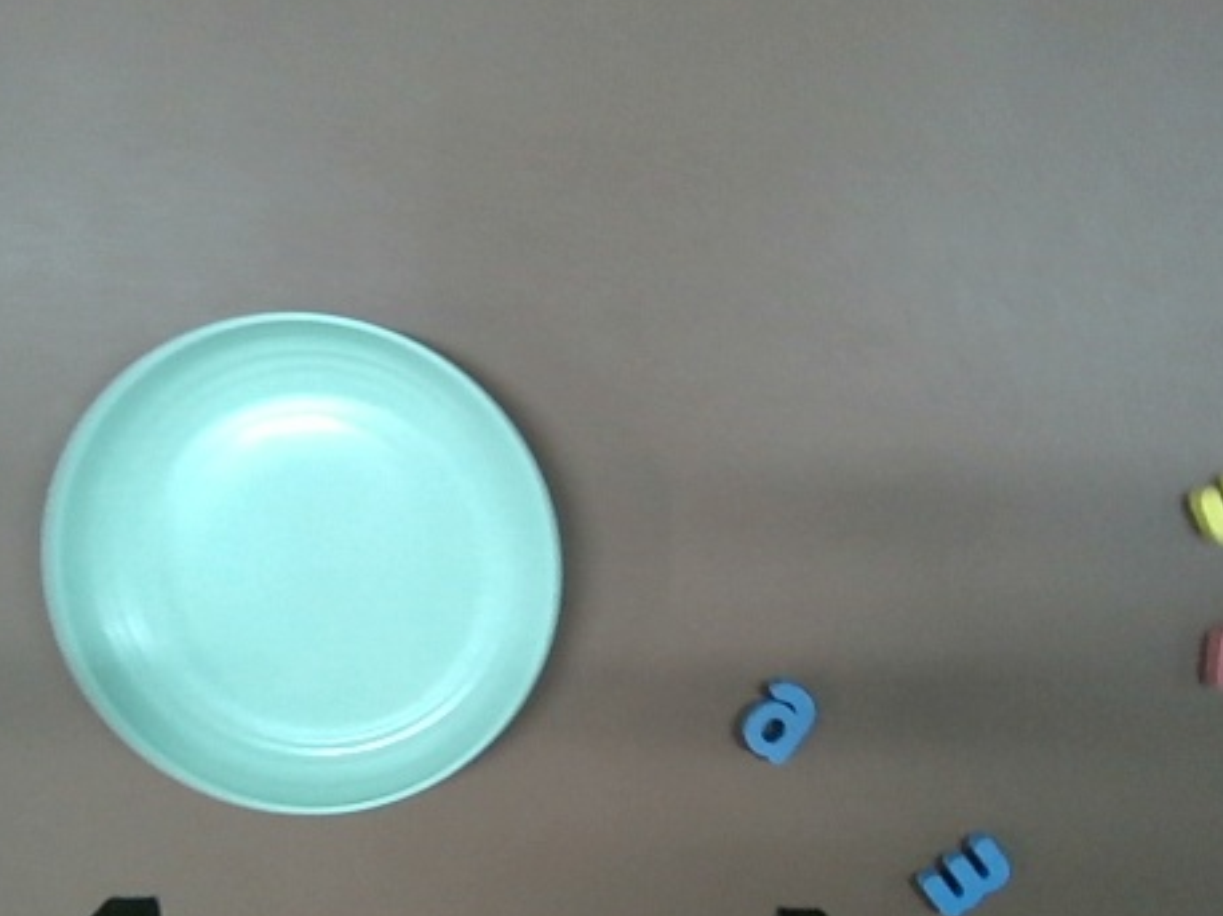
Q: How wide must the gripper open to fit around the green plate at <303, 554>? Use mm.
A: Close to 199 mm.
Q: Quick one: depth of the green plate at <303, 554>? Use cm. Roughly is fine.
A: Roughly 42 cm from the viewpoint.
